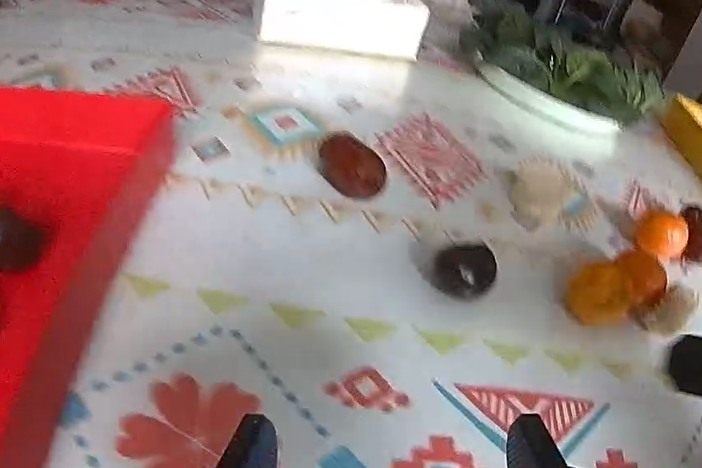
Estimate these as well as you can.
Numbering the items starting from the image's right edge, which gets number 1, the red date at (352, 165) or the pale chunk at (540, 194)?
Answer:
the pale chunk
Turn the picture a full 360 degrees. Is the dark round fruit at (11, 241) now to the left or right of the red date at (352, 165)?
Answer:
left
As a diptych made by cutting this image in two, which panel omits the pale chunk at (540, 194), left or right?
Answer:
left
Rotate the picture 90 degrees clockwise: which edge, bottom or top, is the dark round fruit at (11, 241) now closer to?
Answer:
top
Moving straight at a fixed speed, which of the red date at (352, 165) or the dark round fruit at (11, 241) would take the camera more seconds to touch?
Answer:
the red date
